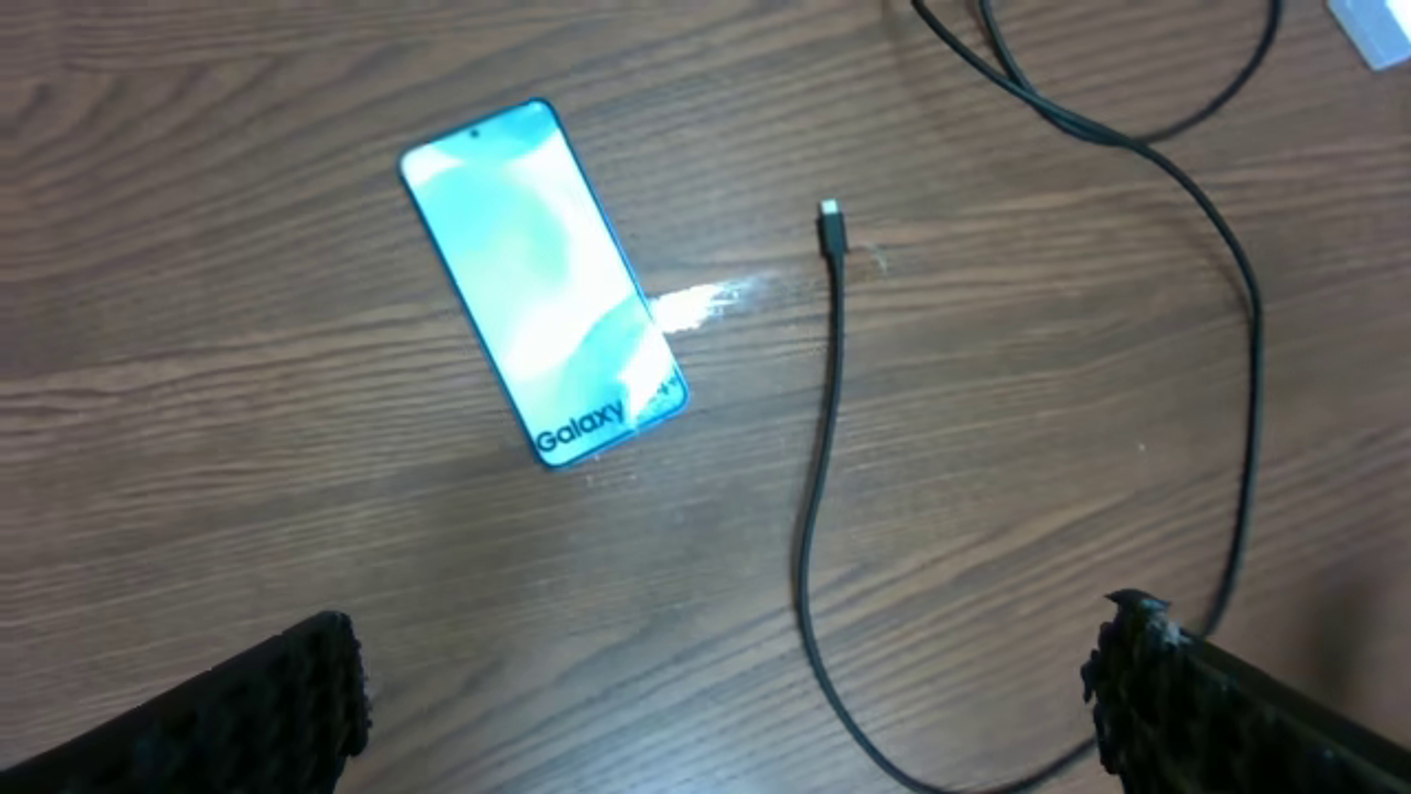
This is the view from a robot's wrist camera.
Not the length, the width: how wide is the phone?
[a] 0.074 metres [b] 0.334 metres [c] 0.157 metres [d] 0.709 metres
a
The phone length?
[a] 0.888 metres [b] 0.278 metres [c] 0.156 metres [d] 0.497 metres
c
How far off is the phone from whoever took this picture?
[a] 1.380 metres [b] 0.323 metres [c] 0.668 metres [d] 0.156 metres
b
